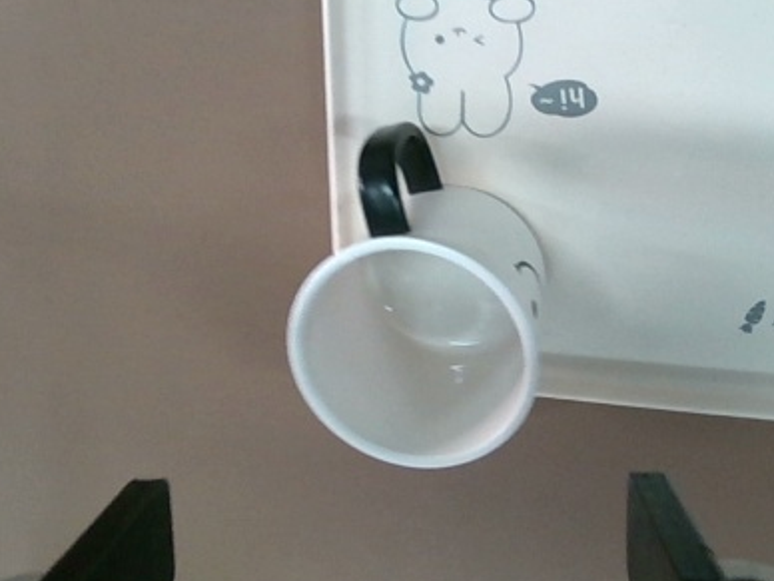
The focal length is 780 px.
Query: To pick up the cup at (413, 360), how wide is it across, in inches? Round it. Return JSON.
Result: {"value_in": 3}
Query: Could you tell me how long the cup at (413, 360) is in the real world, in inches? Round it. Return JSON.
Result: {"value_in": 5}
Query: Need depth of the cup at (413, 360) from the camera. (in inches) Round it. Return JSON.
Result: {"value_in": 14}
